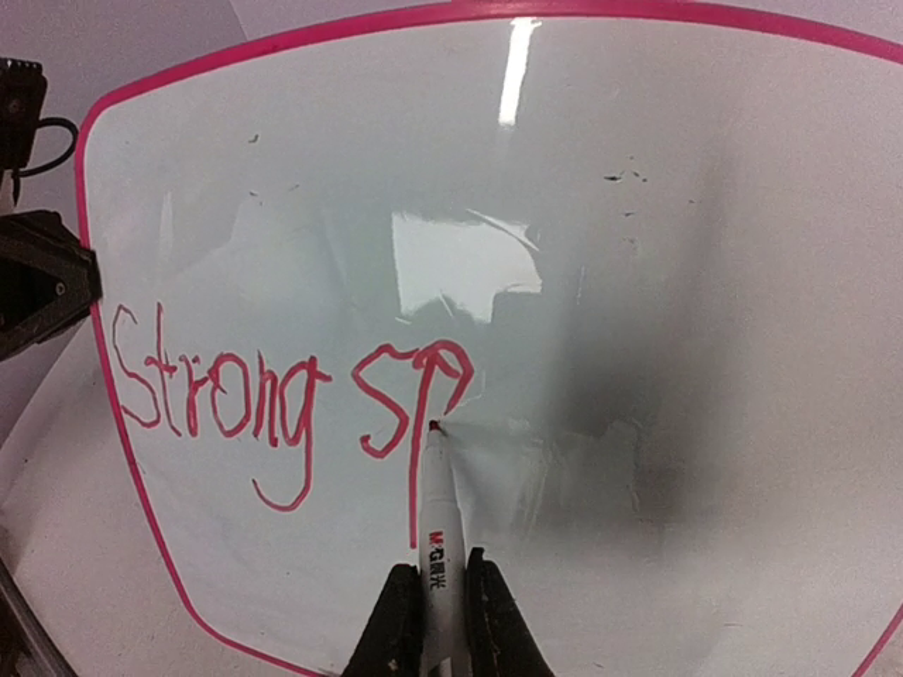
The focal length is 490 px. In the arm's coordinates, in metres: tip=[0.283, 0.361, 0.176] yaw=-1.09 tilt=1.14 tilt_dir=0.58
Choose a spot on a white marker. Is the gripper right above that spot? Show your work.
White marker: at (446, 659)
Going straight down, the gripper lands at: (452, 580)
Error right in the image ≈ 0.002 m
Error up in the image ≈ -0.017 m
Image right, in the arm's axes = (cos(yaw), sin(yaw)) = (cos(-1.09), sin(-1.09)) = (0.462, -0.887)
Image up, in the arm's axes = (-sin(yaw), cos(yaw)) = (0.887, 0.462)
Move = error right × image right + error up × image up = 0.002 × (0.462, -0.887) + (-0.017) × (0.887, 0.462) = (-0.014, -0.010) m
New position = tip + move = (0.283, 0.361) + (-0.014, -0.010) = (0.269, 0.351) m
Distance to move = √((-0.014)² + (-0.010)²) = 0.017 m
Lined up (within 0.02 m)? 0.017 < 0.02, so yes
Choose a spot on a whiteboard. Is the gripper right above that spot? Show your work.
Whiteboard: at (600, 240)
Going straight down, the gripper lands at: (452, 580)
Error right in the image ≈ 0.045 m
Error up in the image ≈ 0.075 m
Image right, in the arm's axes = (cos(yaw), sin(yaw)) = (cos(-1.09), sin(-1.09)) = (0.462, -0.887)
Image up, in the arm's axes = (-sin(yaw), cos(yaw)) = (0.887, 0.462)
Move = error right × image right + error up × image up = 0.045 × (0.462, -0.887) + 0.075 × (0.887, 0.462) = (0.087, -0.005) m
New position = tip + move = (0.283, 0.361) + (0.087, -0.005) = (0.370, 0.356) m
Distance to move = √(0.087² + (-0.005)²) = 0.087 m
Lined up (within 0.02 m)? 0.087 ≥ 0.02, so no
